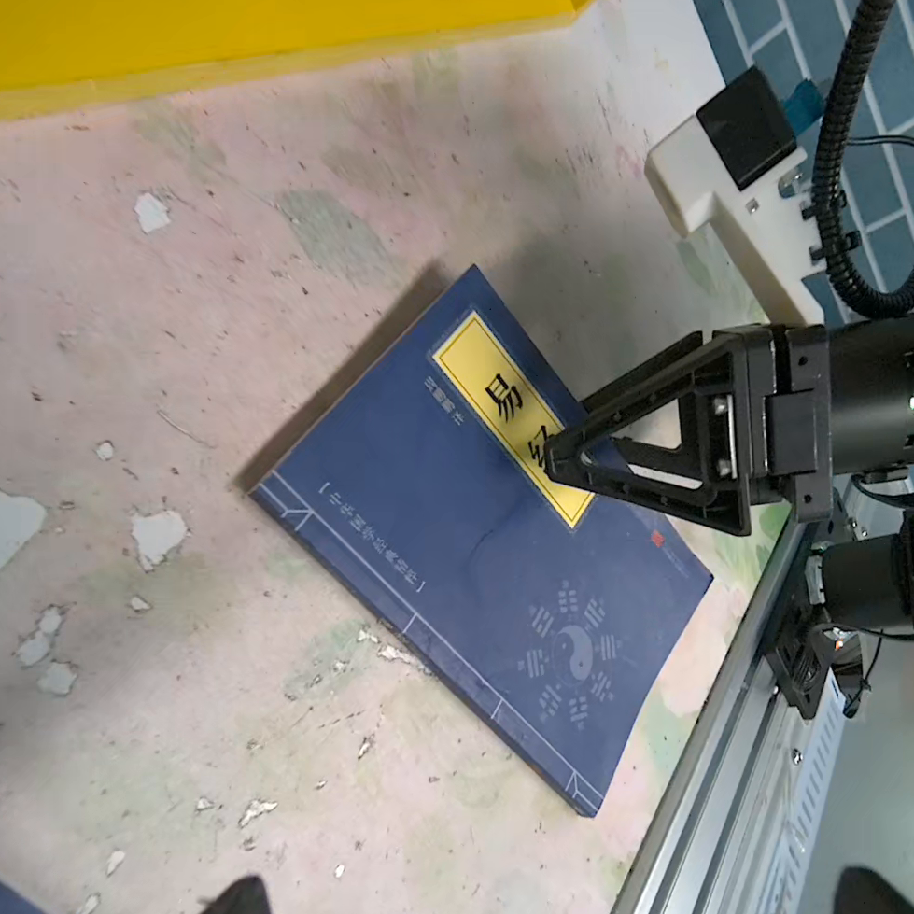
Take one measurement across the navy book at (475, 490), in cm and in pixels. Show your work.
True size: about 19.1 cm
Edges: (359, 377), (659, 669)
Size in the image = sqrt((659 - 359)^2 + (669 - 377)^2) = 419 px
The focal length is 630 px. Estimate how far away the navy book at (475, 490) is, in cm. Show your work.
Depth = focal length * true size / size in the image = 630 * 19.1 / 419 = 28.7 cm
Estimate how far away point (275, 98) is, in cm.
23.2
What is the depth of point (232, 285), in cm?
20.8
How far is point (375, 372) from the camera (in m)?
0.232
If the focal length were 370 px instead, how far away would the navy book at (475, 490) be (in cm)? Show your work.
Depth = focal length * true size / size in the image = 370 * 19.1 / 419 = 16.9 cm
